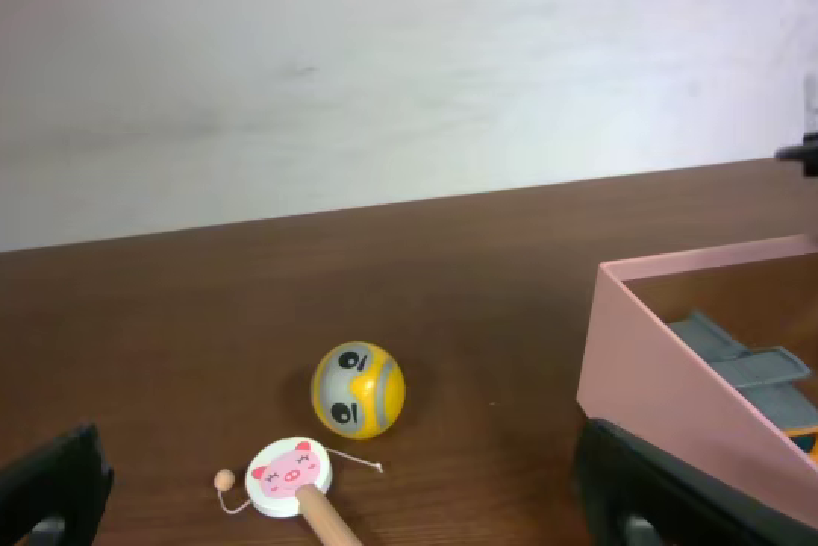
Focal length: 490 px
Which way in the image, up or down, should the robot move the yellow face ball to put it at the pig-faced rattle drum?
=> down
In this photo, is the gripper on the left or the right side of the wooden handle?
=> right
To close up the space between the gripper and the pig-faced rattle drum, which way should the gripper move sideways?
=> left
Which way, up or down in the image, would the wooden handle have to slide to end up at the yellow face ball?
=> up
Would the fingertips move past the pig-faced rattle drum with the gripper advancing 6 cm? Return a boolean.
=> false
